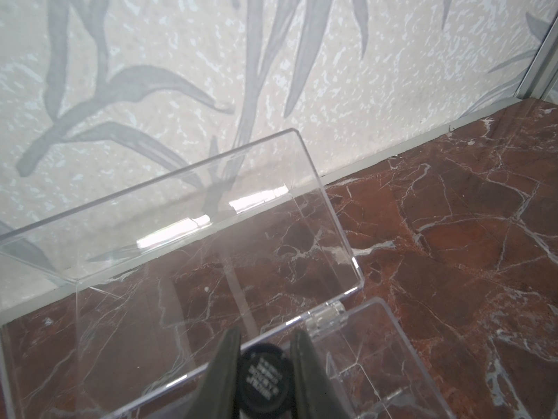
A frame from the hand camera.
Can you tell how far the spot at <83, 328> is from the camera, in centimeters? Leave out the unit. 23
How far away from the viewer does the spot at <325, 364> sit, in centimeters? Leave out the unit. 19
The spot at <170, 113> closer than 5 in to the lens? No
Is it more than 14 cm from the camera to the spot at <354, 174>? Yes
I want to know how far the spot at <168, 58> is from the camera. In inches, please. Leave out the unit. 8
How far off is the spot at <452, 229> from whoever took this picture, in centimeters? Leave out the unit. 26
